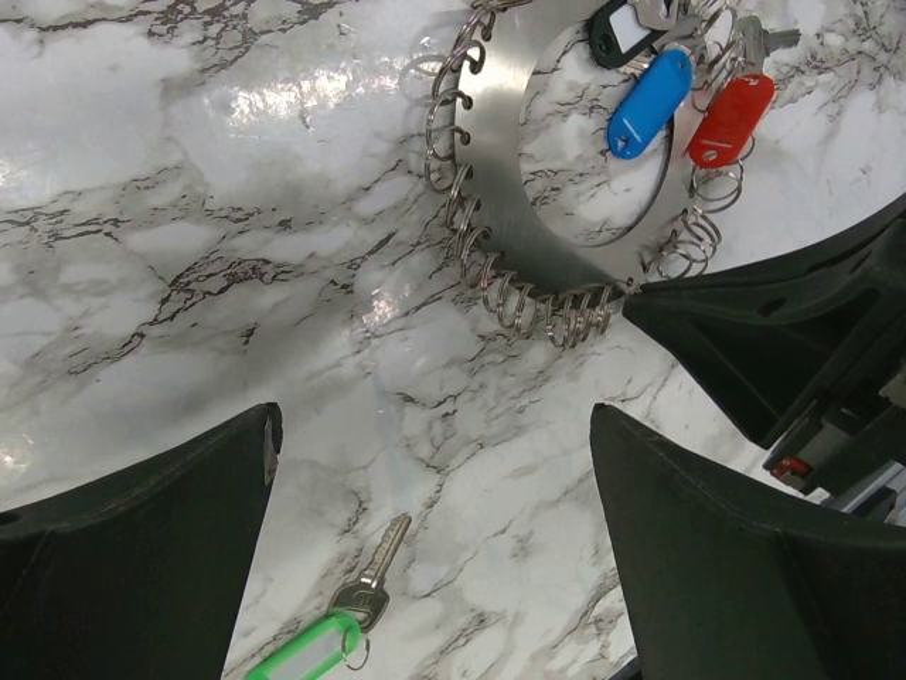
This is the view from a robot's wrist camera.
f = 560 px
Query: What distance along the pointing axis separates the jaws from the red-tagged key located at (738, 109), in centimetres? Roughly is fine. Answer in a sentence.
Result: For the fingertips to be even with the red-tagged key located at (738, 109), the arm must advance 15 centimetres.
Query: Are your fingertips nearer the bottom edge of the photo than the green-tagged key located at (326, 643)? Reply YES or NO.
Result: NO.
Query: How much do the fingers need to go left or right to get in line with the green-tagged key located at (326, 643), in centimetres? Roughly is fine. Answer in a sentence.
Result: Centering the tool tip on the green-tagged key located at (326, 643) calls for a sideways translation of 5 centimetres left.
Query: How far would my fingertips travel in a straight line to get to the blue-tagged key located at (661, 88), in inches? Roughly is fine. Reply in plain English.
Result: Straight-line range from the fingertips to the blue-tagged key located at (661, 88): 7 inches.
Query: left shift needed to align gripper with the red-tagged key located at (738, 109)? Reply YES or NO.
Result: NO
